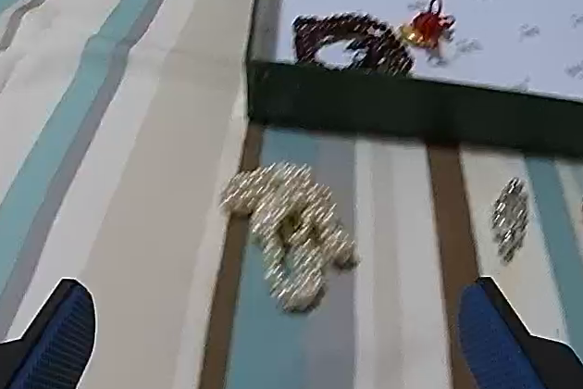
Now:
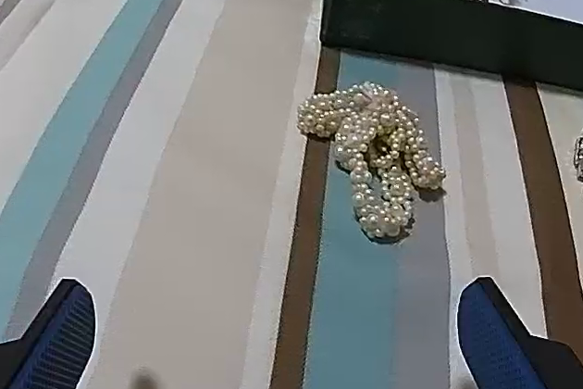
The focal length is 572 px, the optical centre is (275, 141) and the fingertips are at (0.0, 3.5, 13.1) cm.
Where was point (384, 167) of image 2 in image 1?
[297, 243]
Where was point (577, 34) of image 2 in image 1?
[496, 99]
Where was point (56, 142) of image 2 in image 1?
[2, 232]
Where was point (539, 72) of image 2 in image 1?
[464, 134]
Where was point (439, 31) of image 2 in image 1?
[361, 104]
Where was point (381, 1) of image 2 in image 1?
[300, 82]
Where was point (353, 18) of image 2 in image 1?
[276, 95]
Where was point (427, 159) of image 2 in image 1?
[337, 233]
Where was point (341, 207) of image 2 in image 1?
[255, 283]
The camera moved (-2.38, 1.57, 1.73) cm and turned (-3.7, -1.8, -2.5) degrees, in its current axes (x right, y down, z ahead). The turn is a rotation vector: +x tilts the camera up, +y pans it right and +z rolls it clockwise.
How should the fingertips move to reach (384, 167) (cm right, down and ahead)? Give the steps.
In image 1: (297, 243)
Lens distortion: small
Without the rotation = (297, 243) rotated by (3.7, 1.8, 2.5) degrees = (311, 207)
Disparity in x = 311 − 384 = -73 px
Pixels from centre = 311 − 275 = 36 px
Depth = (focal length × move right − pixels from centre × move ahead) / disparity = (572 × (-2.38) − 36 × 1.73) / (-73) = (-1361.36 − 62.28) / (-73) = -1423.64 / (-73) = 19.5 cm
Right of the camera = (x − centre x) × depth / focal length = (384 − 275) × 19.5 / 572 = 3.7 cm
Down from the camera = (y − centre y) × depth / focal length = (167 − 141) × 19.5 / 572 = 0.9 cm
From the fingertips = (right, down, depth) − fingertips = (3.7, 0.9, 19.5) − (0.0, 3.5, 13.1) = (3.7, -2.6, 6.4) cm
If I closed now, would that point be between the fingertips? no
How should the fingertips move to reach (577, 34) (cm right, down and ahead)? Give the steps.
In image 1: (496, 99)
Lens distortion: too large to triangulate
Depth by eye ≈ 21.6 cm
Right of the camera ≈ 12.9 cm
Down from the camera ≈ -4.5 cm
From the fingertips = (right, down, depth) − fingertips = (12.9, -4.5, 21.6) − (0.0, 3.5, 13.1) = (12.9, -8.0, 8.5) cm
If I closed now, would that point be between the fingertips? no
